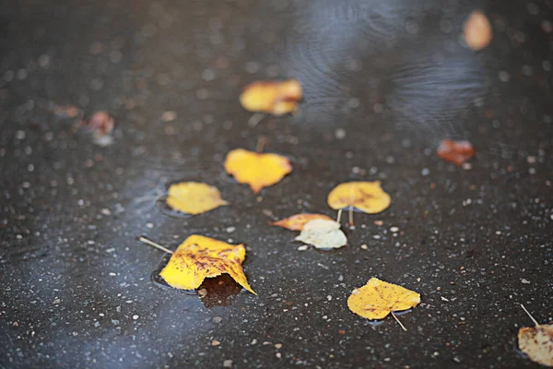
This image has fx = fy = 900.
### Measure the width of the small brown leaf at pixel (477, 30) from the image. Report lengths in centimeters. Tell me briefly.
2.7 centimetres

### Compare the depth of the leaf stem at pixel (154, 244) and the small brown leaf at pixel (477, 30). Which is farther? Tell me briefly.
Probably the small brown leaf.

